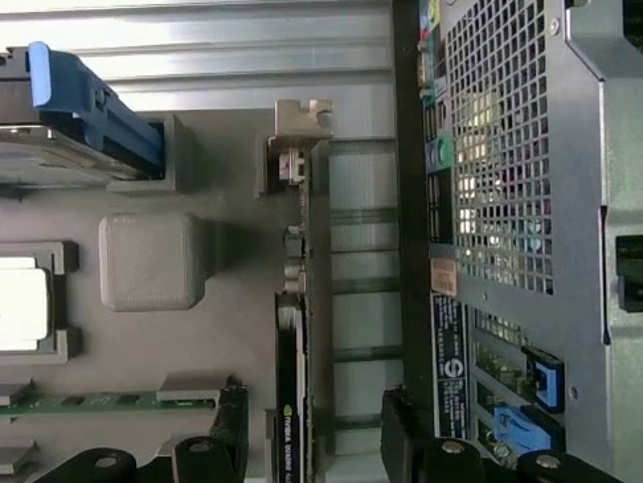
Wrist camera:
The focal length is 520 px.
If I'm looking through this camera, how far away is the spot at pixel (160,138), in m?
It's 0.249 m away.
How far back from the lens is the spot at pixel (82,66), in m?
Depth: 0.141 m.
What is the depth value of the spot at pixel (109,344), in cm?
That's 28.4 cm.
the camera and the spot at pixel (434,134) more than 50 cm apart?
nope
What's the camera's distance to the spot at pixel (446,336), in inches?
Its depth is about 11.3 in.
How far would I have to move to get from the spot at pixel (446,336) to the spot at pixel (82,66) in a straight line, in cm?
approx 22.3 cm
